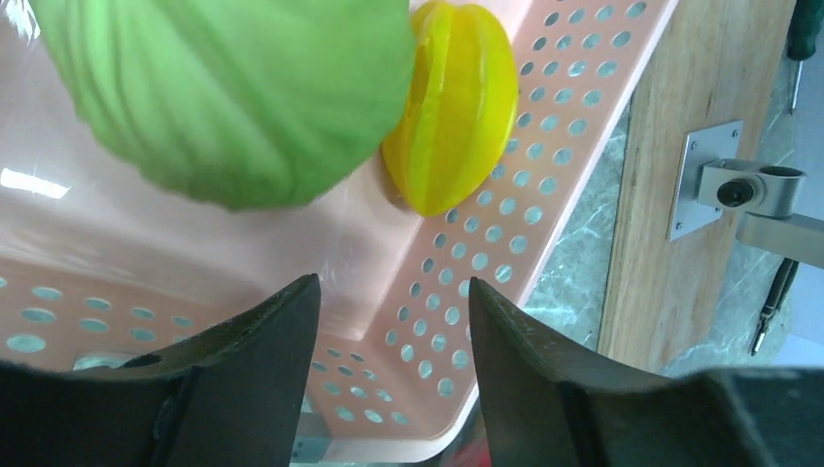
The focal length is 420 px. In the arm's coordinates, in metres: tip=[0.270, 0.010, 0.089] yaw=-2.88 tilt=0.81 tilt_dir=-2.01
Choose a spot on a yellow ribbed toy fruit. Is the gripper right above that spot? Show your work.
Yellow ribbed toy fruit: at (444, 145)
Spot straight below the gripper: (311, 231)
Gap right in the picture ≈ 0.045 m
Gap up in the picture ≈ 0.045 m
Picture right, in the arm's axes = (cos(yaw), sin(yaw)) = (cos(-2.88), sin(-2.88)) = (-0.966, -0.259)
Picture up, in the arm's axes = (-sin(yaw), cos(yaw)) = (0.259, -0.966)
Move = gap right * picture right + gap up * picture up = 0.045 * (-0.966, -0.259) + 0.045 * (0.259, -0.966) = (-0.032, -0.055) m
New position = tip + move = (0.270, 0.010) + (-0.032, -0.055) = (0.238, -0.045) m
Length of the move = sqrt((-0.032)^2 + (-0.055)^2) = 0.064 m
Lined up (within 0.02 m)? 0.064 >= 0.02, so no
